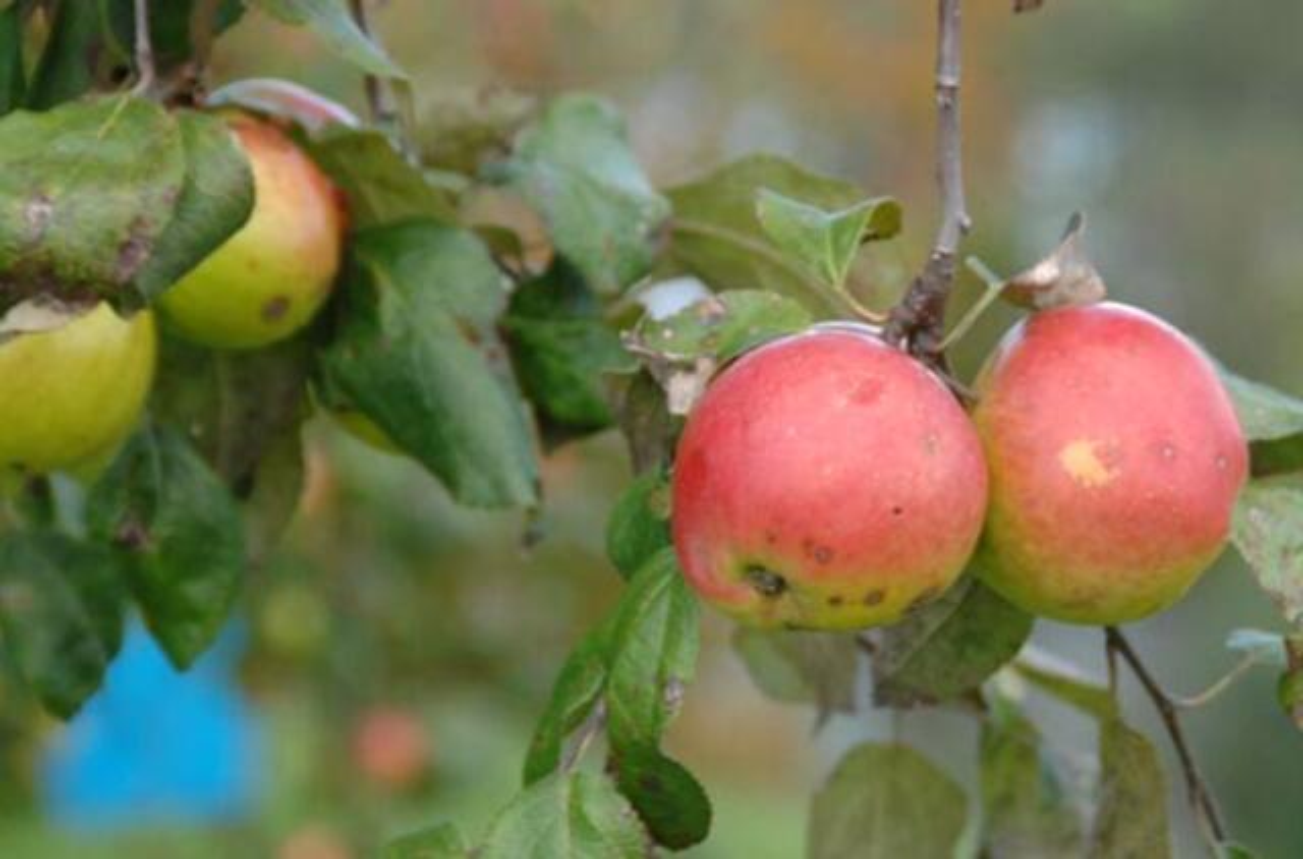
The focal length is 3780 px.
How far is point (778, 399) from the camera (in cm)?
80.0
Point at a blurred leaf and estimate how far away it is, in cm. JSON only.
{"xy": [432, 361], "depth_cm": 96.7}
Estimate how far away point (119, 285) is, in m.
0.852
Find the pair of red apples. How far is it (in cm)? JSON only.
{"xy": [953, 483], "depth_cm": 79.9}
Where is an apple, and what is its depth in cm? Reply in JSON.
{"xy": [1104, 463], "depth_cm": 81.7}
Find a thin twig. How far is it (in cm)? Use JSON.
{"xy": [1175, 735], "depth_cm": 95.5}
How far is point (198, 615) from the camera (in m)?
0.994
